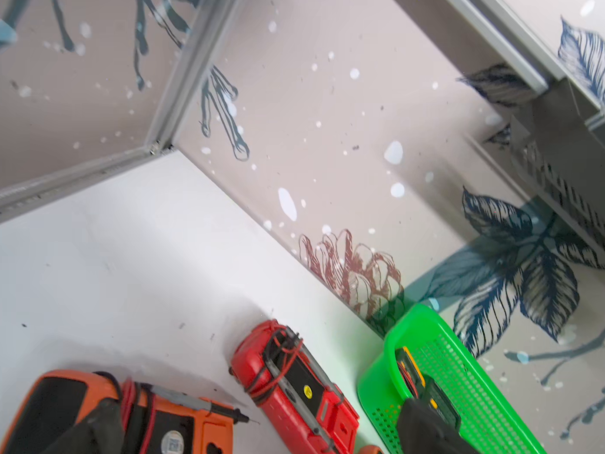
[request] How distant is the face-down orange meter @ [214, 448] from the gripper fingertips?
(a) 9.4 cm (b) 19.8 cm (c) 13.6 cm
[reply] b
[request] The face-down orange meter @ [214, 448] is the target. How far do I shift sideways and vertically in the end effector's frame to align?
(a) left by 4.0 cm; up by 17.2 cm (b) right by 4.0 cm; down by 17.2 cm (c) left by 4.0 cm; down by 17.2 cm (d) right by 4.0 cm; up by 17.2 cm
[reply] c
